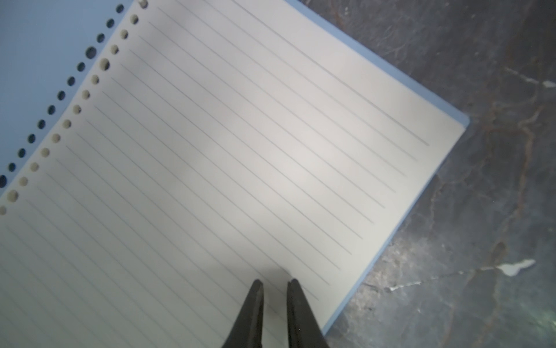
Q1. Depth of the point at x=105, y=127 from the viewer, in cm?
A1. 11.2 centimetres.

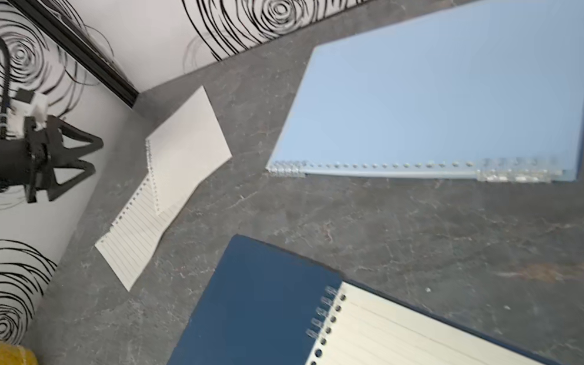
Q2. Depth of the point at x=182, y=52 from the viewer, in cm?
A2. 76.4 centimetres.

